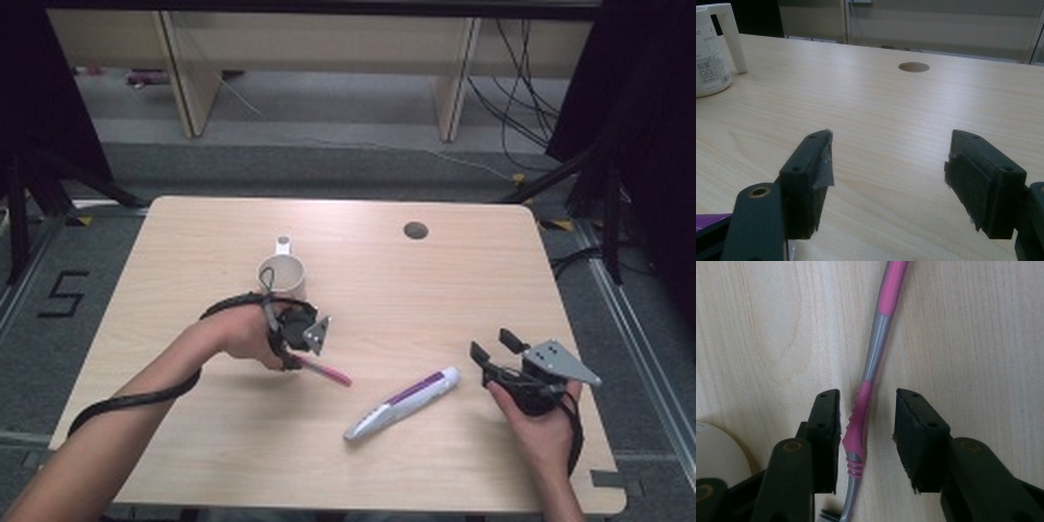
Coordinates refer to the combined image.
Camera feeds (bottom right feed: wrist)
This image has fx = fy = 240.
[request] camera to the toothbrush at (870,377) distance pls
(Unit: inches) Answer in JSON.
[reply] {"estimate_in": 4.7}
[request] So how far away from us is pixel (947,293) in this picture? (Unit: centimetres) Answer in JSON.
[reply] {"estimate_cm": 11.3}
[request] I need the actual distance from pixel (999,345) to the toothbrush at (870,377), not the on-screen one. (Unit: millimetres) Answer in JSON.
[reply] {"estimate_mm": 61}
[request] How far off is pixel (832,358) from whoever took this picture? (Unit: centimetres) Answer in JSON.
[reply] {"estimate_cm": 12.2}
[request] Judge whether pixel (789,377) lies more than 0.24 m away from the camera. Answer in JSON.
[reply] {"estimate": false}
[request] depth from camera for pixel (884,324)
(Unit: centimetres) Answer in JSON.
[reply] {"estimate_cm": 11.3}
